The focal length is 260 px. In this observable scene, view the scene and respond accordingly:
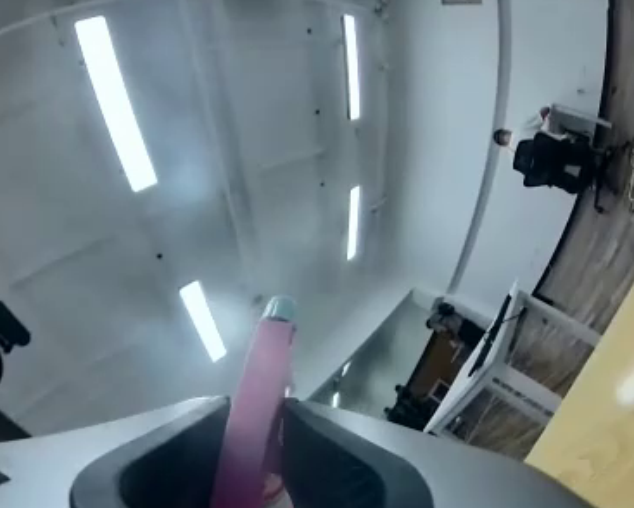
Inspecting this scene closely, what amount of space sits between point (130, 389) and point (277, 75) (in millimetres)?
5466

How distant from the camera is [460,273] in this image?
222.80 inches

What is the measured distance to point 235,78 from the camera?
298.6 centimetres

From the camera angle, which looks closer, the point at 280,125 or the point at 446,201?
the point at 280,125

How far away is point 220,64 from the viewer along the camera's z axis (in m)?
2.755

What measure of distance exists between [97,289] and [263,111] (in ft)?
11.083

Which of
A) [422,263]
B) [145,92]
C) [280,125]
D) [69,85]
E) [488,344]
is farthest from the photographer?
[422,263]

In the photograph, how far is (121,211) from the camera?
99.69 inches

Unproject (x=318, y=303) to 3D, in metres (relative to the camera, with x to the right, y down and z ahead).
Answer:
(0.057, 1.157, 6.143)

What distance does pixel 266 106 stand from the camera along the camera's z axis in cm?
349.4

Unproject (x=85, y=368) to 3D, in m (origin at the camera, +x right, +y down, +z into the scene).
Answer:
(-3.222, 1.670, 2.583)

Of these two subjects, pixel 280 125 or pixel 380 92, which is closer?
pixel 280 125

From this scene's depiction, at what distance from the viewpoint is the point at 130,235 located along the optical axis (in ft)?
8.893

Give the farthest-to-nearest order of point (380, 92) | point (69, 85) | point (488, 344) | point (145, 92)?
point (380, 92), point (145, 92), point (69, 85), point (488, 344)

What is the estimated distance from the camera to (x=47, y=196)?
181.1cm

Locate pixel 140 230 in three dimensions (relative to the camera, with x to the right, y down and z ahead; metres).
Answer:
(-2.193, -0.321, 2.792)

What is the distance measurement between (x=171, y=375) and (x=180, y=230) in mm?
2591

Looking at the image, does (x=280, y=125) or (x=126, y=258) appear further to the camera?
(x=280, y=125)

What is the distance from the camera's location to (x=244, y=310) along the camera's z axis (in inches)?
182.46

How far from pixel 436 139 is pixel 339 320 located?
13.623 feet

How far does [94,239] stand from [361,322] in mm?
5247

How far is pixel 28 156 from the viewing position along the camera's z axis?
5.038 ft

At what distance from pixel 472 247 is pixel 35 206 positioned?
23.136ft
